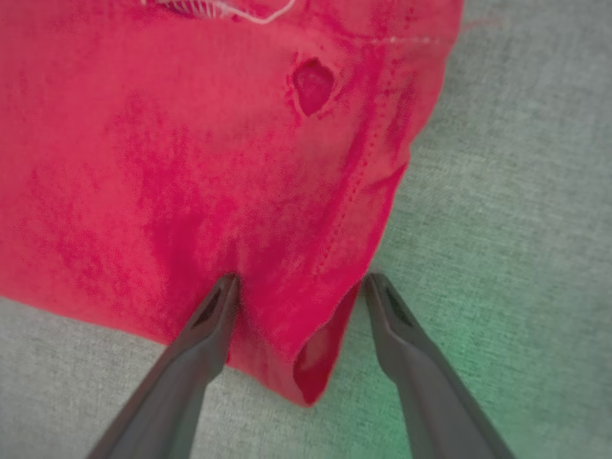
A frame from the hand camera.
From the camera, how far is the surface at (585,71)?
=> 8.9 centimeters
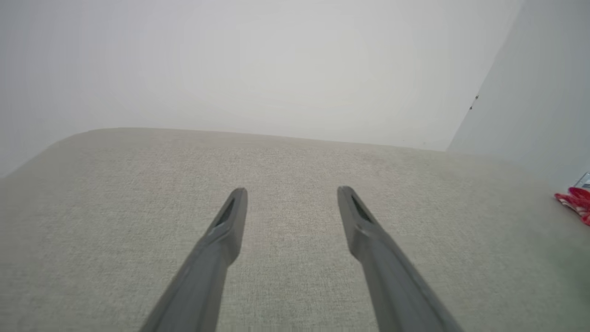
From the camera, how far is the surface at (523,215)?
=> 34.4 centimeters
